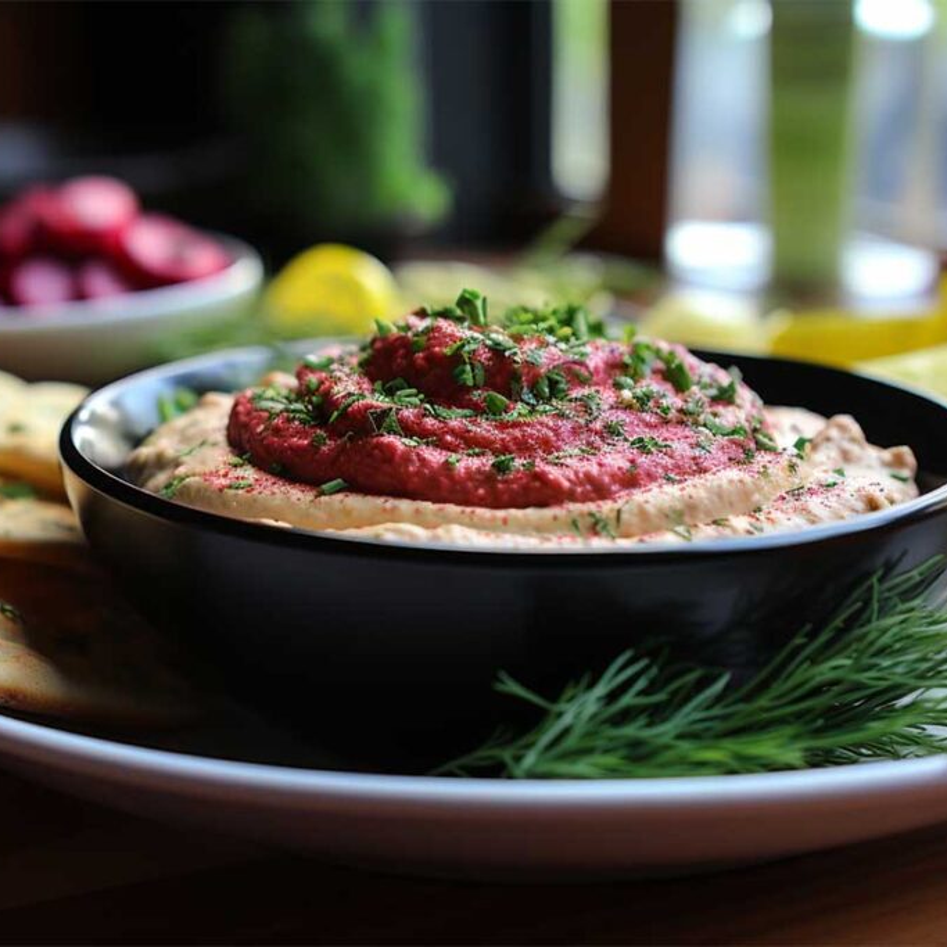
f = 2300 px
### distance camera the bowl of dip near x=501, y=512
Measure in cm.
Close to 38.8 cm.

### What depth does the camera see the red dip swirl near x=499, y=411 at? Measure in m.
0.409 m.

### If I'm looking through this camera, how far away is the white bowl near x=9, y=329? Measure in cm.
Roughly 64.2 cm.

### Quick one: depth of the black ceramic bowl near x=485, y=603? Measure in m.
0.363 m.

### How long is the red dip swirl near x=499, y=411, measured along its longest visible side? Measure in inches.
About 3.7 in.

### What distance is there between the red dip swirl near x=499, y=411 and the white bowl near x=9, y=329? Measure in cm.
About 26.9 cm.

